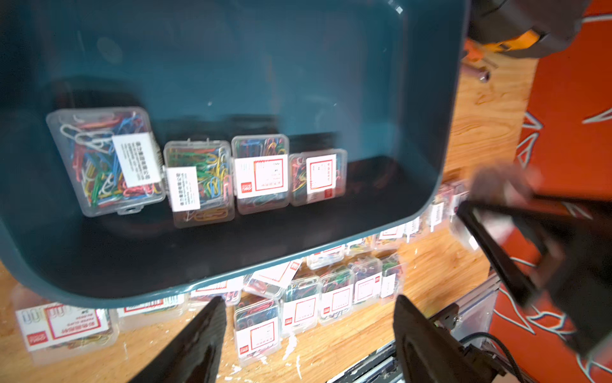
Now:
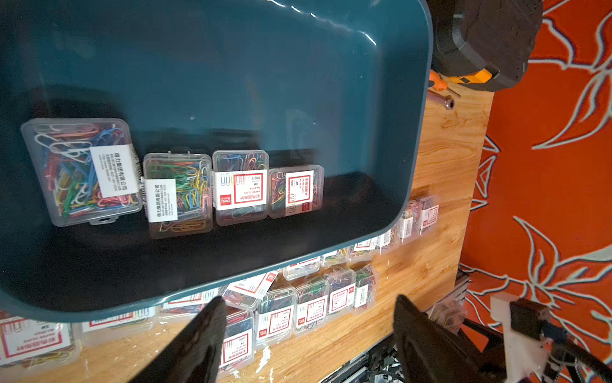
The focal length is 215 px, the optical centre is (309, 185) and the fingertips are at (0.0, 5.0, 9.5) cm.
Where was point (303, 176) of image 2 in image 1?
[325, 161]
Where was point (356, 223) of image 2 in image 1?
[381, 210]
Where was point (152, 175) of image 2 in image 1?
[173, 163]
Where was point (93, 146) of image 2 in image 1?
[115, 136]
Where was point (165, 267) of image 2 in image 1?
[191, 256]
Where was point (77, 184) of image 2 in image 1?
[103, 175]
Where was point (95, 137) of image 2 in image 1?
[117, 127]
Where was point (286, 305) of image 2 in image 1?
[311, 294]
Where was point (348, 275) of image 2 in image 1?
[374, 264]
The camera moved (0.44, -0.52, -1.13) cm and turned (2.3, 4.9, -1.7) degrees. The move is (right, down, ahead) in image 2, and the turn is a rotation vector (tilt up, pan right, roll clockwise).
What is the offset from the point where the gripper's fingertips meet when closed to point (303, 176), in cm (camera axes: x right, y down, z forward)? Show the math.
In image 1: (325, 161)
Lens distortion: small
With the camera's turn undone = (325, 161) rotated by (-2.3, -4.9, 1.7) degrees = (307, 170)
Parallax in y = 170 − 176 = -6 px, too small to triangulate
Depth by eye ≈ 24.3 cm
Right of the camera = (x − centre x) × depth / focal length = (303 − 309) × 24.3 / 215 = -0.7 cm
Down from the camera = (y − centre y) × depth / focal length = (176 − 185) × 24.3 / 215 = -1.0 cm
Offset = (right, down, depth) − fingertips = (-0.7, -1.0, 24.3) − (0.0, 5.0, 9.5) = (-0.7, -6.0, 14.8) cm
Would closing now pinch that exact spot? no
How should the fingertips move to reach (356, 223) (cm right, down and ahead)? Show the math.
In image 1: (381, 210)
Lens distortion: small
With the camera's turn undone = (381, 210) rotated by (-2.3, -4.9, 1.7) degrees = (361, 220)
Parallax in x = 361 − 356 = 5 px, too small to triangulate
Depth by eye ≈ 27.0 cm
Right of the camera ≈ 6.0 cm
Down from the camera ≈ 4.5 cm
Offset = (right, down, depth) − fingertips = (6.0, 4.5, 27.0) − (0.0, 5.0, 9.5) = (6.0, -0.5, 17.5) cm
Would closing now pinch that exact spot? no
